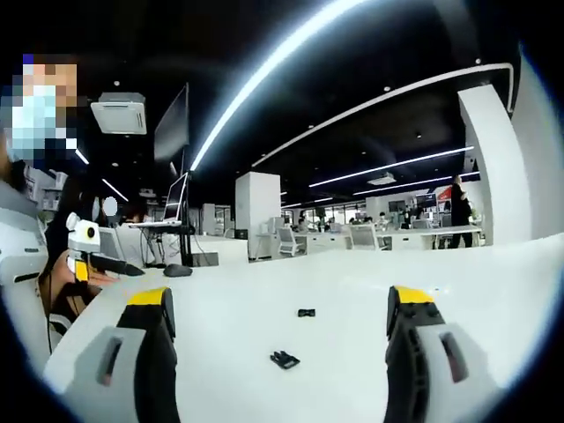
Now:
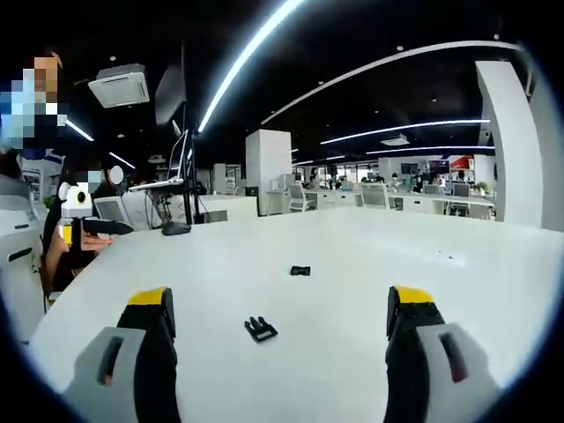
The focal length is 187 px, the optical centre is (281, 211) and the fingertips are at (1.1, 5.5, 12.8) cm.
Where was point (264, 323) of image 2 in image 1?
[287, 356]
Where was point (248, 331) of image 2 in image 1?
[274, 362]
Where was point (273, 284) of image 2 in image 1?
[285, 324]
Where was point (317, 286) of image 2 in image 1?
[324, 325]
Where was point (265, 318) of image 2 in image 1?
[286, 352]
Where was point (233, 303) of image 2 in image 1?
[254, 342]
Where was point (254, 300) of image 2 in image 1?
[272, 338]
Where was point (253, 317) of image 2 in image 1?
[276, 352]
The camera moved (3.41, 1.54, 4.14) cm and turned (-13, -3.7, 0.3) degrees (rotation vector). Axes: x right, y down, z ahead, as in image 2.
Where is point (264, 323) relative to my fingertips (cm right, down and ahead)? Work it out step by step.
Match in image 1: (287, 356)
Lens distortion: too large to triangulate
Depth by eye ≈ 14.7 cm
Right of the camera ≈ -1.6 cm
Down from the camera ≈ 10.2 cm
From the fingertips = (right, down, depth) − fingertips = (-1.6, 10.2, 14.7) − (1.1, 5.5, 12.8) = (-2.7, 4.7, 1.9) cm
If I closed now, would that point be between the fingertips? no
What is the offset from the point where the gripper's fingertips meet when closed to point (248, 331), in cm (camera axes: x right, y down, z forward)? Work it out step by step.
Match in image 1: (274, 362)
Lens distortion: too large to triangulate
Depth by eye ≈ 14.0 cm
Right of the camera ≈ -3.0 cm
Down from the camera ≈ 10.8 cm
From the fingertips = (right, down, depth) − fingertips = (-3.0, 10.8, 14.0) − (1.1, 5.5, 12.8) = (-4.1, 5.3, 1.2) cm
If I closed now, would that point be between the fingertips? no
